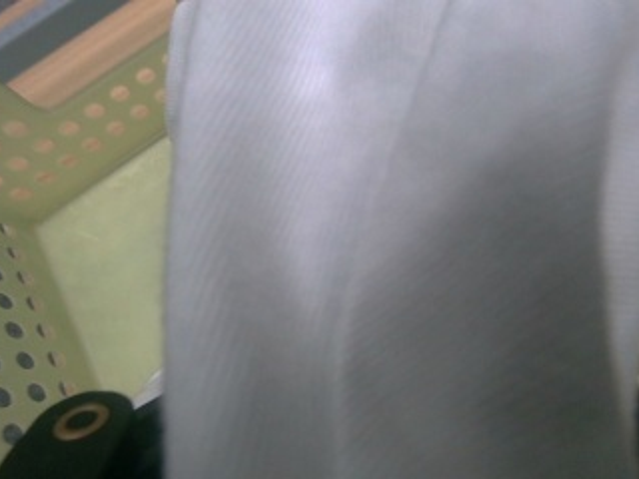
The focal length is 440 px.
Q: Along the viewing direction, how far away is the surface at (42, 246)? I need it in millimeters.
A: 238 mm
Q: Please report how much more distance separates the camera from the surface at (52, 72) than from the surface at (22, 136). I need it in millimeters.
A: 72 mm
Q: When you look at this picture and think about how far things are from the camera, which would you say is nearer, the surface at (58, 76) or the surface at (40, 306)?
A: the surface at (40, 306)
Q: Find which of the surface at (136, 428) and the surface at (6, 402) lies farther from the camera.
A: the surface at (6, 402)
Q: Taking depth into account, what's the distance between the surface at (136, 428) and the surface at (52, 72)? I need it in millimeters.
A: 286 mm
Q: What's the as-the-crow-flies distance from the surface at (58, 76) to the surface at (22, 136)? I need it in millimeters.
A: 93 mm
